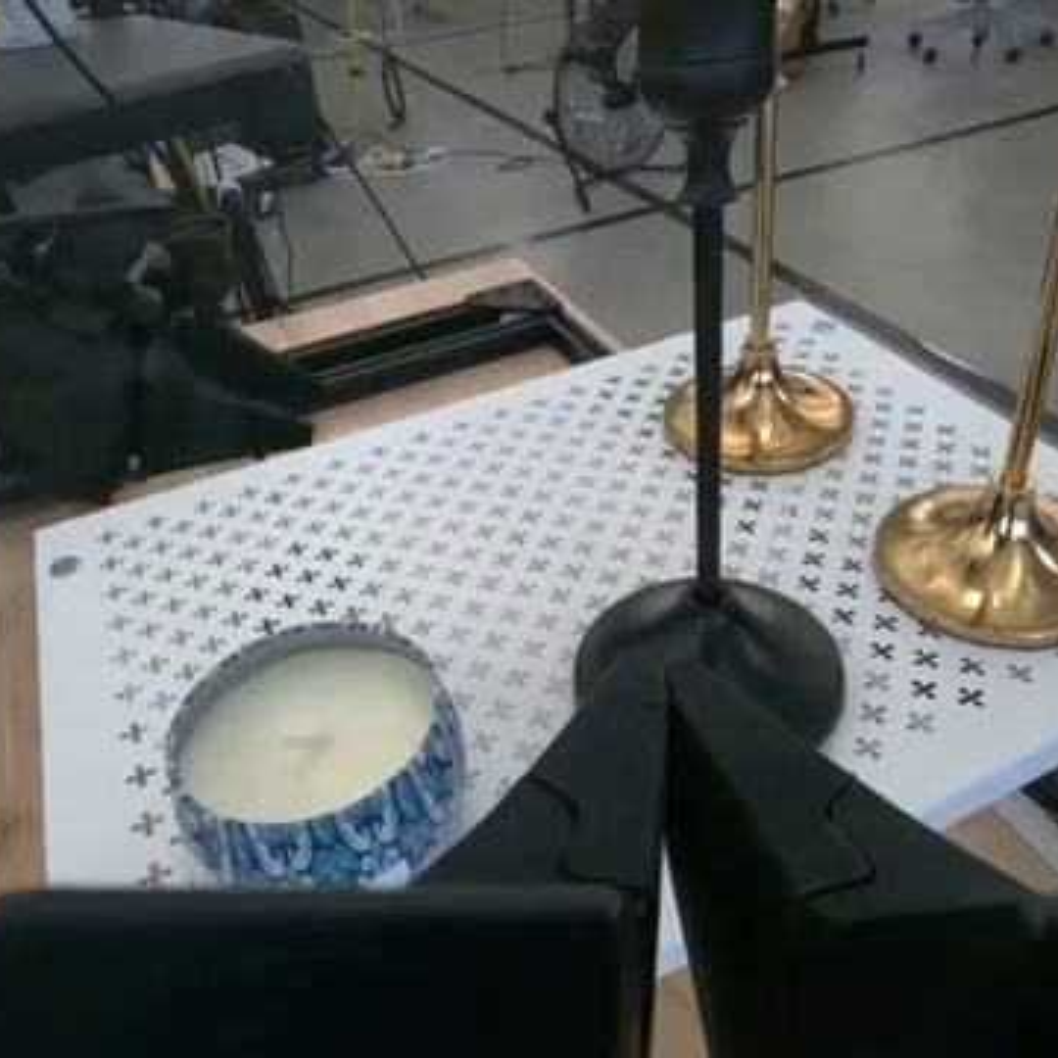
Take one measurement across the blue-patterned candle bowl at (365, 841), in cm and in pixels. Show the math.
Real span: about 6.1 cm
Edge pixels: (166, 756), (462, 756)
Apparent span = 462 - 166 = 296 px
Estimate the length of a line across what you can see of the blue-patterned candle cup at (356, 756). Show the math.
Real span: about 6.1 cm
Edge pixels: (166, 756), (462, 756)
Apparent span = 462 - 166 = 296 px
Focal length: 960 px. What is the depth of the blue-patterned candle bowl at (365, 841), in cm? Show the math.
Depth = focal length * real span / apparent span = 960 * 6.1 / 296 = 19.8 cm
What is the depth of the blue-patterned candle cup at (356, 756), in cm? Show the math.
Depth = focal length * real span / apparent span = 960 * 6.1 / 296 = 19.8 cm
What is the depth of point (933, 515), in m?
0.275
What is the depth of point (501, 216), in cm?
320.2
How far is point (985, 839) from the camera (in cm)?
38.1
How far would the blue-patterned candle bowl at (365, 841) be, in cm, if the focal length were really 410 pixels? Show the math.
Depth = focal length * real span / apparent span = 410 * 6.1 / 296 = 8.4 cm
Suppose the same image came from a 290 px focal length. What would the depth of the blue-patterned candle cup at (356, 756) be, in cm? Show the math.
Depth = focal length * real span / apparent span = 290 * 6.1 / 296 = 6.0 cm
